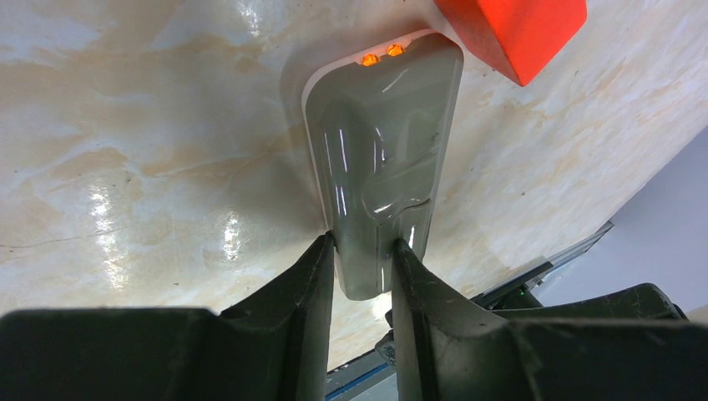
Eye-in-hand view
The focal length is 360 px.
closer one? the spot at 9,256 / the spot at 614,120
The spot at 9,256

closer one? the spot at 320,266 / the spot at 250,39
The spot at 250,39

closer one? the spot at 134,165 / the spot at 306,259
The spot at 134,165

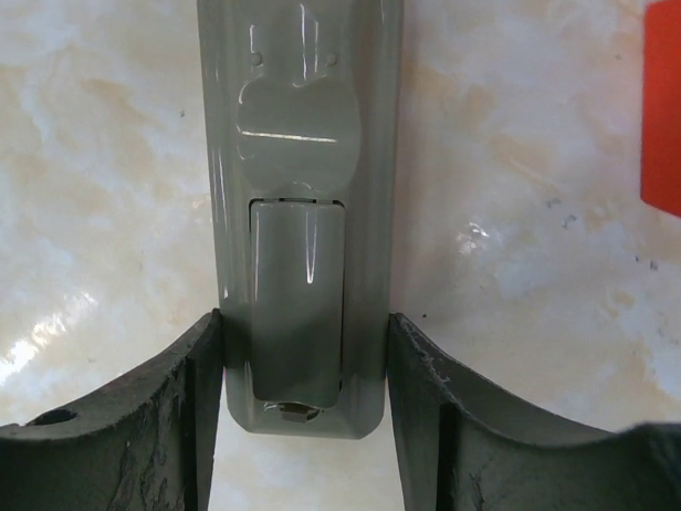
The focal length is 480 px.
closer one? the spot at 439,312 / the spot at 618,107
The spot at 618,107

closer one? the spot at 431,94 / the spot at 154,468
The spot at 154,468

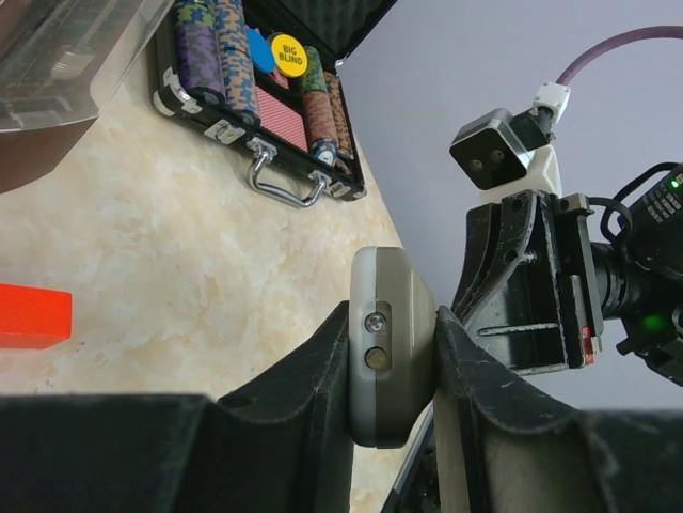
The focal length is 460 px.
closer one? the spot at 129,391 / the spot at 633,392
The spot at 129,391

closer one? the spot at 565,360 / the spot at 240,92
The spot at 565,360

